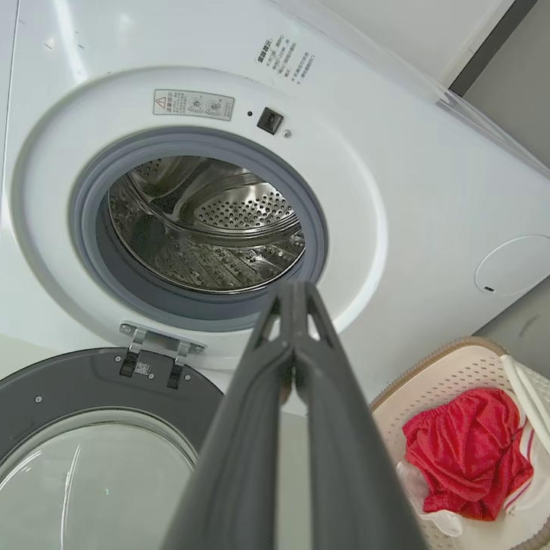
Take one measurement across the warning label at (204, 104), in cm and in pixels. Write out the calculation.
Real size ≈ 8.3 cm
Edge pixels: (153, 100), (233, 107)
Apparent size = √((233 − 153)² + (107 − 100)²) = 80 px
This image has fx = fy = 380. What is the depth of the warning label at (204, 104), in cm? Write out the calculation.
Depth = focal length × real size ÷ apparent size = 380 × 8.3 ÷ 80 = 39.4 cm
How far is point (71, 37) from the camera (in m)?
0.34
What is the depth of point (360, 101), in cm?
37.7
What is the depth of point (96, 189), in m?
0.45
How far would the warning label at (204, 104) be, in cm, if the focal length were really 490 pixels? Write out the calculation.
Depth = focal length × real size ÷ apparent size = 490 × 8.3 ÷ 80 = 50.8 cm
